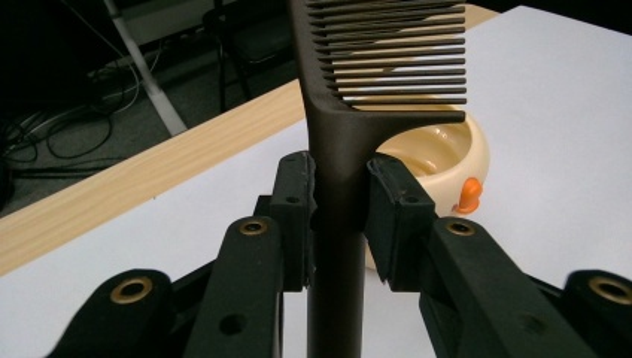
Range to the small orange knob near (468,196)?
17.1 centimetres
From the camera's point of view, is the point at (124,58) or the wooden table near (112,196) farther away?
The point at (124,58)
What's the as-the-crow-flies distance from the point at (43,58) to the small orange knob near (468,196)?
161.0 centimetres
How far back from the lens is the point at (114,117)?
151.3 centimetres
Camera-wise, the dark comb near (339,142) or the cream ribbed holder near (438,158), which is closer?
The dark comb
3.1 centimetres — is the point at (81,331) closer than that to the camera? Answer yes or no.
No
